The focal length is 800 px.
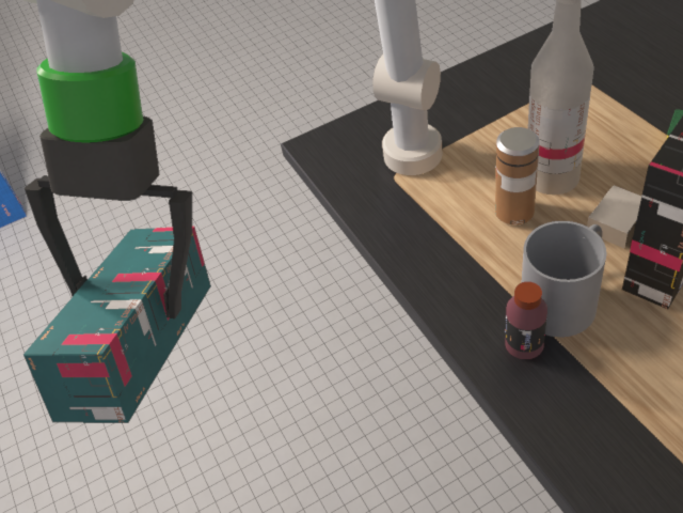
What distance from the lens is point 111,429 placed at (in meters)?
2.02

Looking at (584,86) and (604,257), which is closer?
(604,257)

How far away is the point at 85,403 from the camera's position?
0.61 meters

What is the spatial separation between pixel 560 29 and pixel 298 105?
1901 mm

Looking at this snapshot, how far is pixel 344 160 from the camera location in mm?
1209

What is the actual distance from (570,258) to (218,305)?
4.637ft

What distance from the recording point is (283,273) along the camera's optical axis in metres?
2.28

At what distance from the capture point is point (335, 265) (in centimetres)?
227.2

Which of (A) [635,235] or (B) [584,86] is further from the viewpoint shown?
(B) [584,86]

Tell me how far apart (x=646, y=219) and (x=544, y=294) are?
138 mm

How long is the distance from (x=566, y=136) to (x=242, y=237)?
1.49m

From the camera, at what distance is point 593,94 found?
1.23 metres

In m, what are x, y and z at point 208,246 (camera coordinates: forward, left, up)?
(2.387, 0.396, 0.030)

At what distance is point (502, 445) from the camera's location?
1845mm

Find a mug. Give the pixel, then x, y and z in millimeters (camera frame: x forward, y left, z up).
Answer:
[566, 261], at (979, -277, -6)

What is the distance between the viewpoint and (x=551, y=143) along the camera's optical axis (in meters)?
1.04

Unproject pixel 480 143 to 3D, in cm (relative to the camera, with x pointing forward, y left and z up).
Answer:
(119.4, -20.9, 16.9)
